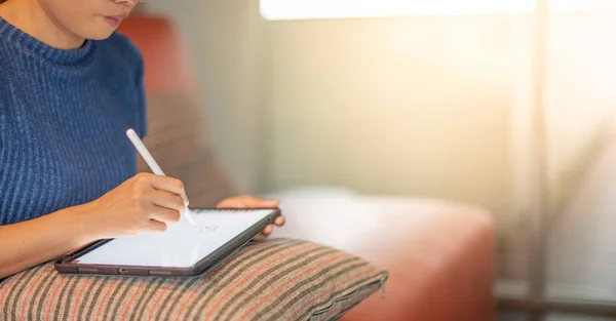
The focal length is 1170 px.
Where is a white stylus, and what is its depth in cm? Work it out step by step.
Position in the image: (153, 164)
Edges: (128, 129), (195, 226)
Apparent size = sqrt((195 - 128)**2 + (226 - 129)**2) = 118 px
Actual size ~ 15.1 cm
Distance = focal length * actual size / apparent size = 1170 * 15.1 / 118 = 149.7 cm
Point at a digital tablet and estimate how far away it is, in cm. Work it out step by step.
Position in the image: (171, 245)
Edges: (56, 270), (278, 214)
Apparent size = sqrt((278 - 56)**2 + (270 - 214)**2) = 229 px
Actual size ~ 29.6 cm
Distance = focal length * actual size / apparent size = 1170 * 29.6 / 229 = 151.2 cm
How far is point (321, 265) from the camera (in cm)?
158.1
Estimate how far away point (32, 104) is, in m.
1.641
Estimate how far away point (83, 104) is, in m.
1.760
